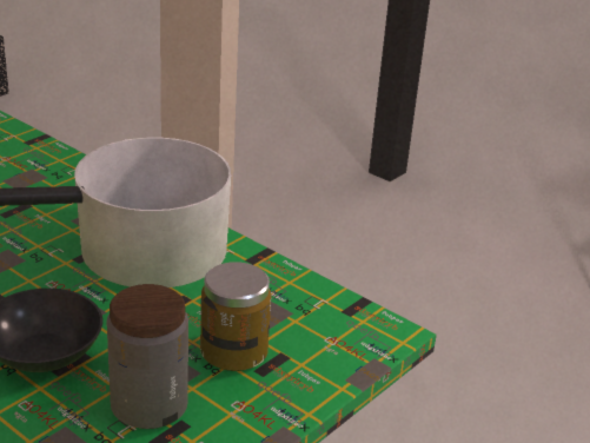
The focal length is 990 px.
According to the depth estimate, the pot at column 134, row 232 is 3.9 feet from the camera.
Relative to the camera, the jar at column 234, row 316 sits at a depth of 3.5 feet.
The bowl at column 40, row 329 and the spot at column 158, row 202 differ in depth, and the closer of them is the bowl at column 40, row 329.
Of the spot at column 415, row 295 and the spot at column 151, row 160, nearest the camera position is the spot at column 151, row 160.
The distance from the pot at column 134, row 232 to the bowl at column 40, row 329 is 0.5 feet.
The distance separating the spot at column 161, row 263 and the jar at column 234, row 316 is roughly 0.6 feet.
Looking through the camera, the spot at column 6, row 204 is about 3.8 feet away.
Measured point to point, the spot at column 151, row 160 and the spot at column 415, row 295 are 4.7 feet apart.
